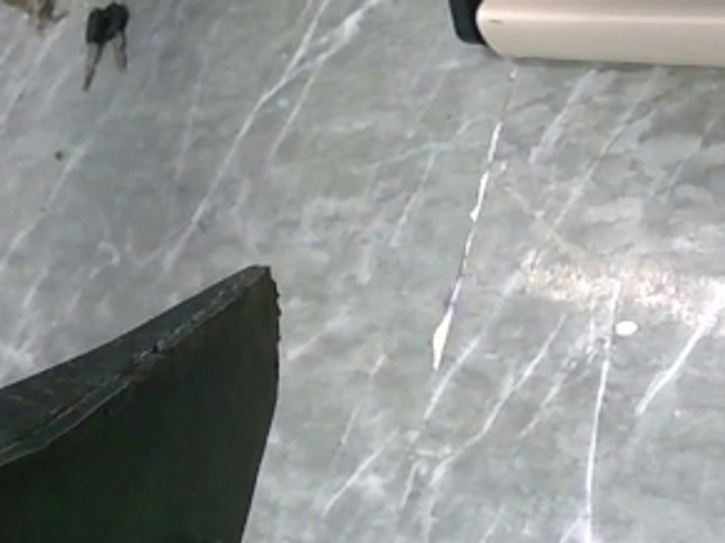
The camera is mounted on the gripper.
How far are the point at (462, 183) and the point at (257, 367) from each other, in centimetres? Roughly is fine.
30 cm or so.
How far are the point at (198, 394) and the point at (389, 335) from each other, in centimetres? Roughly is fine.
32 cm or so.
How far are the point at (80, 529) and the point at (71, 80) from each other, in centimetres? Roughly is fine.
62 cm or so.
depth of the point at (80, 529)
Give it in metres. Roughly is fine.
Roughly 0.10 m from the viewpoint.
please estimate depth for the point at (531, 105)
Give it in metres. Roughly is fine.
It's roughly 0.42 m from the lens.
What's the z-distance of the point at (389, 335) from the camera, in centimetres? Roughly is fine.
Estimated at 44 cm.
